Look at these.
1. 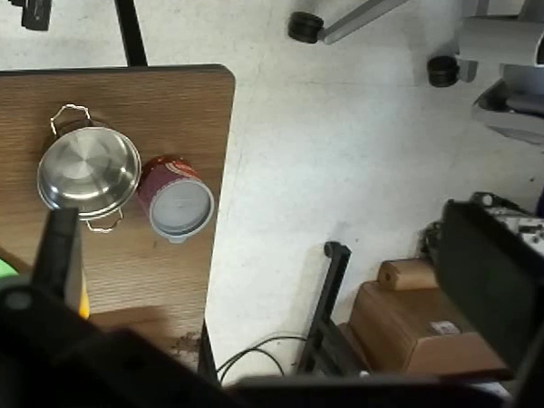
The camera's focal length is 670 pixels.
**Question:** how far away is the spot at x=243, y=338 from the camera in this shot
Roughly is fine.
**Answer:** roughly 186 centimeters

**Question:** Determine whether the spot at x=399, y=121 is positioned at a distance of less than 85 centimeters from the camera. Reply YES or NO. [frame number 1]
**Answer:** NO

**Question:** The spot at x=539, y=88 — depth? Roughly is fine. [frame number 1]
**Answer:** roughly 109 centimeters

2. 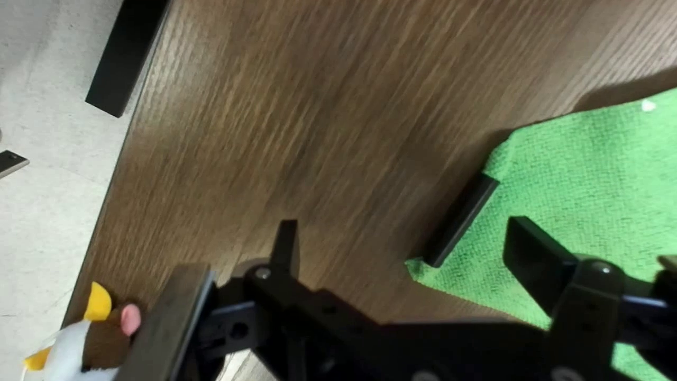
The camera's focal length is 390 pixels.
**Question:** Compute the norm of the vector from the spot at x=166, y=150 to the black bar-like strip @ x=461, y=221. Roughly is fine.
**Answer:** roughly 13 centimeters

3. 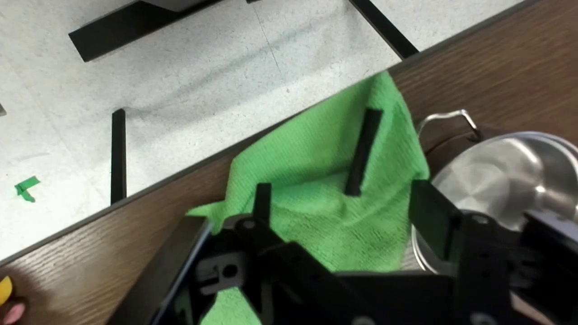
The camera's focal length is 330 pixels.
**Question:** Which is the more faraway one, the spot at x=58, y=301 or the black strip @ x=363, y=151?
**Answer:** the spot at x=58, y=301

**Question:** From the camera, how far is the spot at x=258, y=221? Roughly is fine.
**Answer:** roughly 13 centimeters

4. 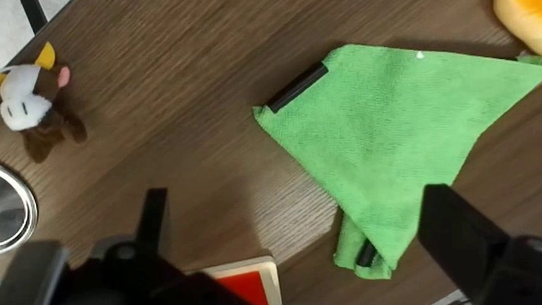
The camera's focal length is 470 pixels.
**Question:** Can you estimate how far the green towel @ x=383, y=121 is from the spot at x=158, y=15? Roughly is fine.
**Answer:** roughly 18 centimeters

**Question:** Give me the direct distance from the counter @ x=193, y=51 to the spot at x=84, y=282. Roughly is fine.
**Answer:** roughly 24 centimeters

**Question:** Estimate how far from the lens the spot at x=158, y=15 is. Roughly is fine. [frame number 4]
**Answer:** roughly 30 centimeters

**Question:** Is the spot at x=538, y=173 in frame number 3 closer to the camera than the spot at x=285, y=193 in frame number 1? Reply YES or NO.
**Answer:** YES

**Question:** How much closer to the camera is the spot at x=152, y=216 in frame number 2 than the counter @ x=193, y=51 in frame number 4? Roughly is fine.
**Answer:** 14 centimeters

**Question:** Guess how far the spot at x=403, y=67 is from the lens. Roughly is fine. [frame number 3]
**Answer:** roughly 18 centimeters

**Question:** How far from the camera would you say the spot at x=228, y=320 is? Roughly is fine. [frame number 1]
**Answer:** roughly 181 centimeters

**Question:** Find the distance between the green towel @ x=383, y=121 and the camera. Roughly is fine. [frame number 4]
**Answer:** roughly 36 centimeters

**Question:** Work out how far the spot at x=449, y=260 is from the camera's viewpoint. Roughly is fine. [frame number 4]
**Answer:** roughly 15 centimeters

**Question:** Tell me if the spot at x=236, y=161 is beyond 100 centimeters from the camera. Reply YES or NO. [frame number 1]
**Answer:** YES

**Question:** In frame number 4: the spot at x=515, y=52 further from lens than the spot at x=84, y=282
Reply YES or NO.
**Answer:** YES

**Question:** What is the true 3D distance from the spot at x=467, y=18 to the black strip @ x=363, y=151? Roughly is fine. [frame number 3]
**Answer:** roughly 86 centimeters

